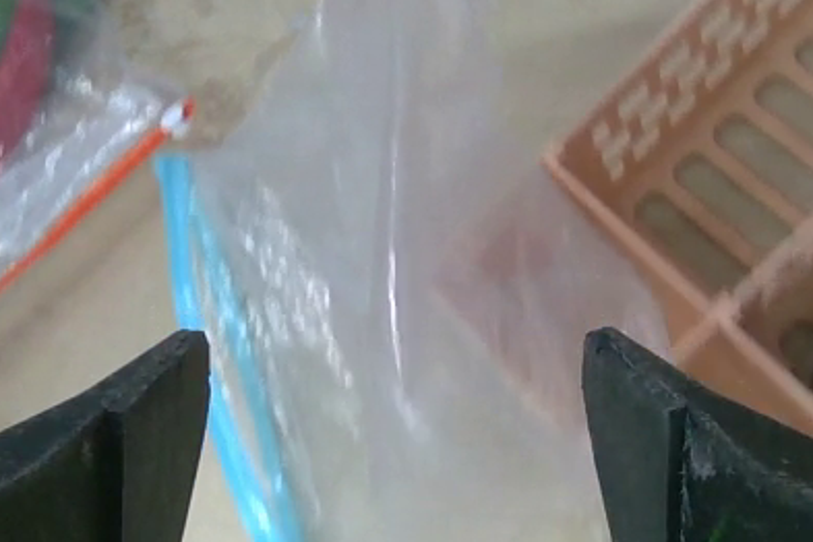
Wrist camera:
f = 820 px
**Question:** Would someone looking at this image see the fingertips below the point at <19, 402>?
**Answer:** no

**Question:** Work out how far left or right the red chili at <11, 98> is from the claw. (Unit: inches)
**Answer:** left: 9.3 inches

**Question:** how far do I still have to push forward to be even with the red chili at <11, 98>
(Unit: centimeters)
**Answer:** 30.5 centimeters

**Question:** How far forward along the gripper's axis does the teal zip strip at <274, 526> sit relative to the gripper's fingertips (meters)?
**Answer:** 0.055 meters

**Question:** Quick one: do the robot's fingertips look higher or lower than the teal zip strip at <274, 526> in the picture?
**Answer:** higher

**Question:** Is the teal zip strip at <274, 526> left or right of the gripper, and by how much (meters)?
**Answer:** left: 0.056 meters

